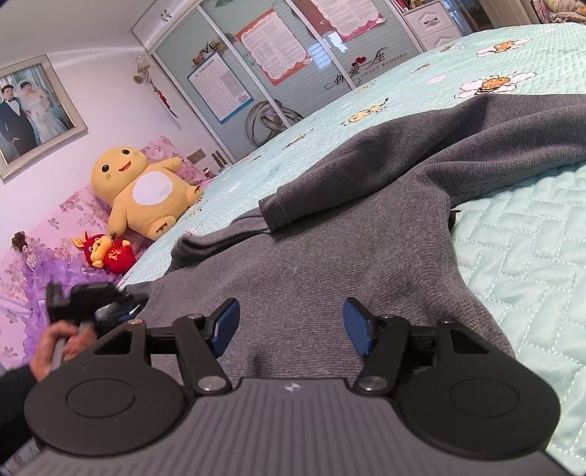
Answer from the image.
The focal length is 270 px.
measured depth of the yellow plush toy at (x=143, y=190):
121.0 centimeters
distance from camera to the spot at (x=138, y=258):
114.6 centimeters
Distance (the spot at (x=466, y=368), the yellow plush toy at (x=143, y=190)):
144.0 centimeters
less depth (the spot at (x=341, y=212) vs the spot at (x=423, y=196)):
the spot at (x=423, y=196)
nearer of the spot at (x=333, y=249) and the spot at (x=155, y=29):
the spot at (x=333, y=249)
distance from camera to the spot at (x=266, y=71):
206.3 centimeters
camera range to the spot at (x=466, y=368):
5.8 centimeters
